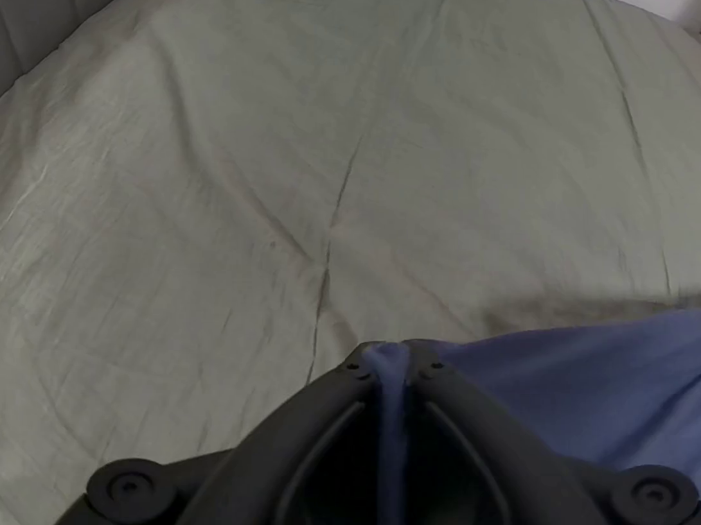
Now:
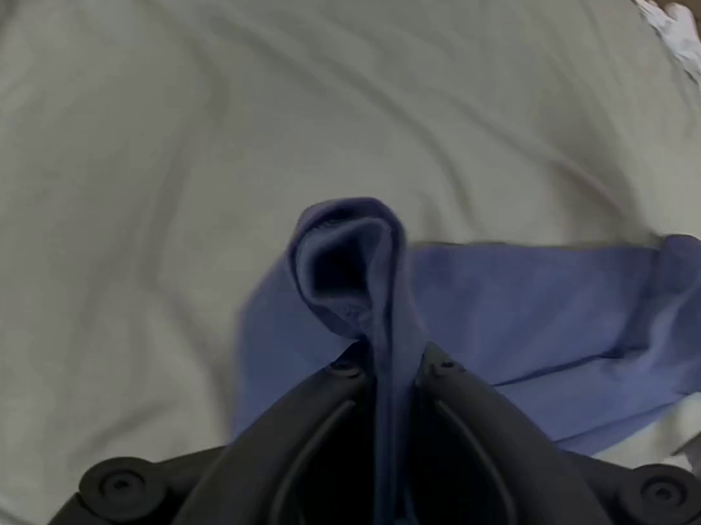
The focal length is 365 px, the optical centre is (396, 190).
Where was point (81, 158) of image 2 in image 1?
[113, 436]
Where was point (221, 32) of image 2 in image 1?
[306, 243]
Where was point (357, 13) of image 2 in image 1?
[502, 205]
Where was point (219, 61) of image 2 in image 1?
[306, 305]
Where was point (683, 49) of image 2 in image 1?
out of view
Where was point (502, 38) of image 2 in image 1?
[670, 222]
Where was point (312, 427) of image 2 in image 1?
on the gripper
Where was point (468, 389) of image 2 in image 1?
on the gripper
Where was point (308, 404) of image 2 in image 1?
on the gripper
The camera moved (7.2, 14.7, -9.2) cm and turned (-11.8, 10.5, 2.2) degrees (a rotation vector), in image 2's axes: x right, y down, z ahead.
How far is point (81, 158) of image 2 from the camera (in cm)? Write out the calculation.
In image 1: (113, 436)
Lens distortion: too large to triangulate
Estimated depth: about 22.3 cm
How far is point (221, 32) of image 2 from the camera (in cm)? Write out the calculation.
In image 1: (306, 243)
Lens distortion: too large to triangulate
Estimated depth: about 31.3 cm
